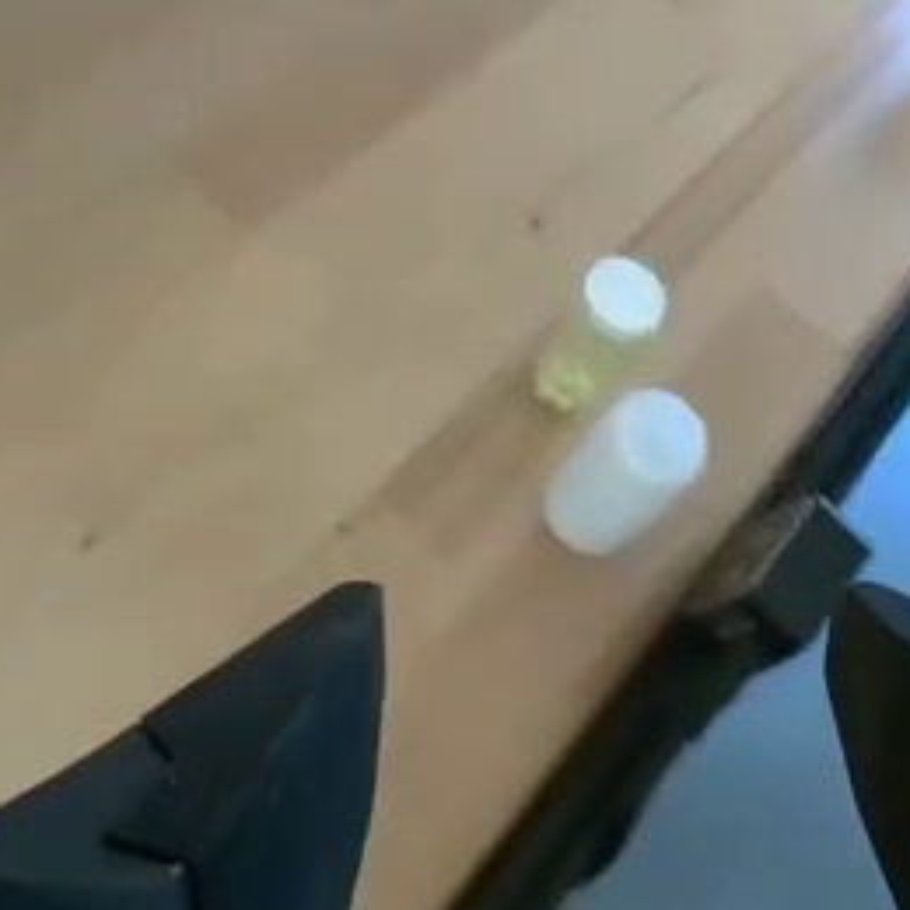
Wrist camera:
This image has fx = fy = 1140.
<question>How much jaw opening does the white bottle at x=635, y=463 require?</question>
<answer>33 millimeters</answer>
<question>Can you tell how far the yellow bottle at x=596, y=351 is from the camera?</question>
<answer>364 millimeters</answer>
